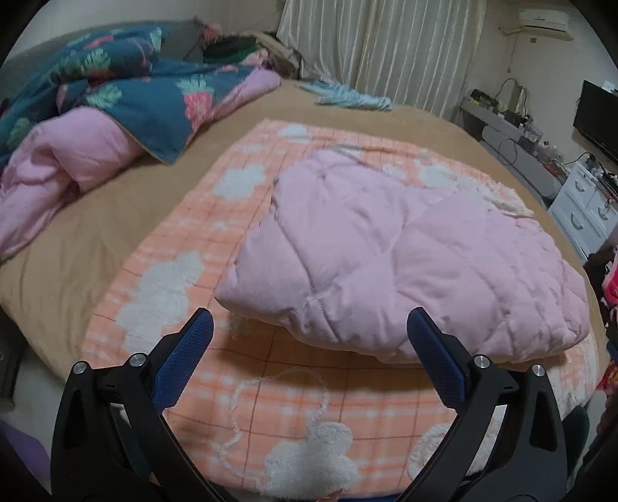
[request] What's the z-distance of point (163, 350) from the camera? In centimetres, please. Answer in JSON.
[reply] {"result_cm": 7.1}
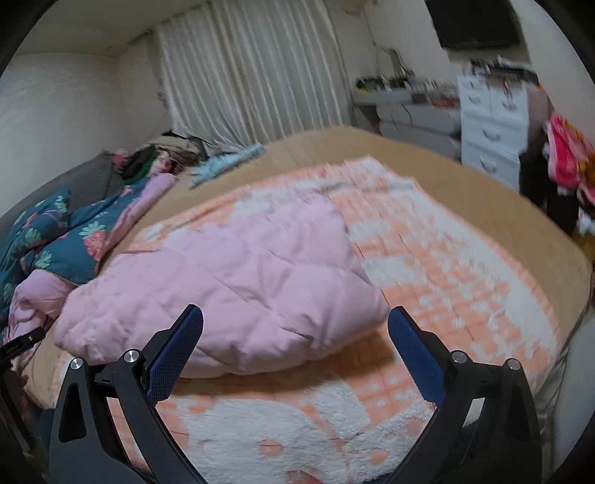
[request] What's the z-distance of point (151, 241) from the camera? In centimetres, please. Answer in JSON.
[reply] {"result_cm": 70.7}
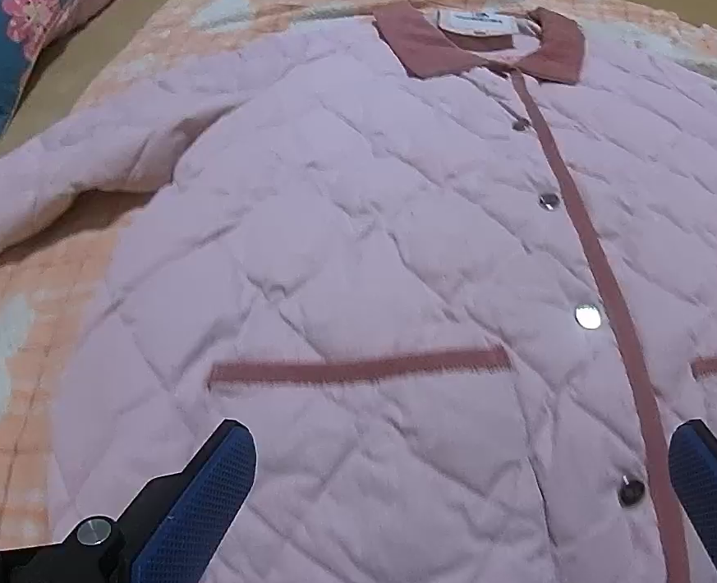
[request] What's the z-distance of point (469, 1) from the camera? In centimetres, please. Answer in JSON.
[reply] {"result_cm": 61.2}
